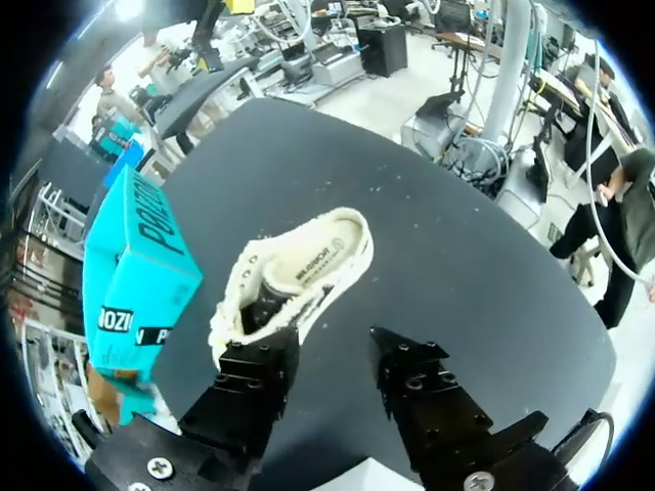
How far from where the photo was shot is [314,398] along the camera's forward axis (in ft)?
0.73

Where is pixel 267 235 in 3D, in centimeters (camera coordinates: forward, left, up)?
(31.6, 10.0, 2.4)

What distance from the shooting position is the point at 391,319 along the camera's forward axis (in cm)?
23.8

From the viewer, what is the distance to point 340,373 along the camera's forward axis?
0.752ft

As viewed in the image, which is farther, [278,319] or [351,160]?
[351,160]

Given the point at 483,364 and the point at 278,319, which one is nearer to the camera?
the point at 278,319

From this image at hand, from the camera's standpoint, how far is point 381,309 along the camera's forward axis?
0.24m

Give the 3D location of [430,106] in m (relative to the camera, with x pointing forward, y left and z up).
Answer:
(0.760, -0.443, 0.666)

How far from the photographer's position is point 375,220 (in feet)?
0.93

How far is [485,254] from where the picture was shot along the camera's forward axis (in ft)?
0.77

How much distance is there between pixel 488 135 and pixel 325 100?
141.0 cm

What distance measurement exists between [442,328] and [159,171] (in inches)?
57.85

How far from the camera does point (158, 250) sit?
24.7 cm

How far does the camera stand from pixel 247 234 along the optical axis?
326 millimetres

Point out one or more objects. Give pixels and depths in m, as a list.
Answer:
- shoe (297, 268): 0.253 m

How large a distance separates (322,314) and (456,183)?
266 mm

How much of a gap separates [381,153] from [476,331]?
295mm

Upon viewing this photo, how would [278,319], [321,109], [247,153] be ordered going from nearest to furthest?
[278,319] → [247,153] → [321,109]
